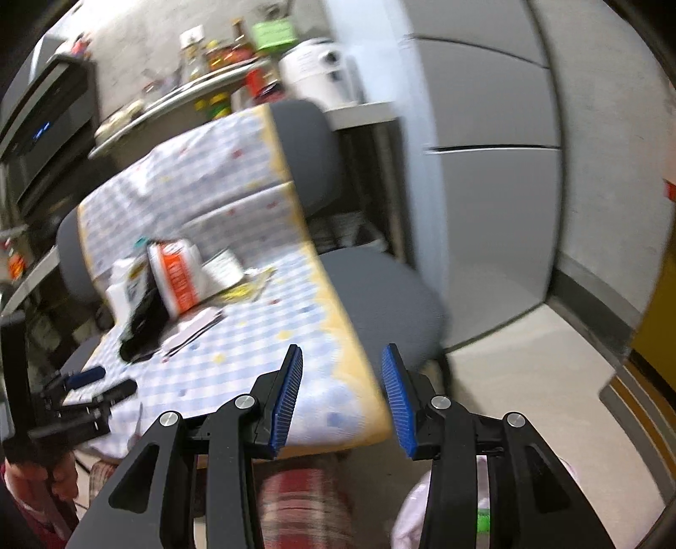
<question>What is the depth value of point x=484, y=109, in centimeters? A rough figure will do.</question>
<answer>approximately 43 centimeters</answer>
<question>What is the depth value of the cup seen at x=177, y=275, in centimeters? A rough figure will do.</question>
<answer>approximately 36 centimeters</answer>
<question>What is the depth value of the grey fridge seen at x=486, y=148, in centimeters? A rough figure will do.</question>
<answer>approximately 49 centimeters</answer>
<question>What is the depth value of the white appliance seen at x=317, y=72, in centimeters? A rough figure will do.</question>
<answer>approximately 59 centimeters</answer>
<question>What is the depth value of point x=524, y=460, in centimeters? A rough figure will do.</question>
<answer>approximately 5 centimeters</answer>
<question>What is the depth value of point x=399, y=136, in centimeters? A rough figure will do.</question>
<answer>approximately 60 centimeters</answer>
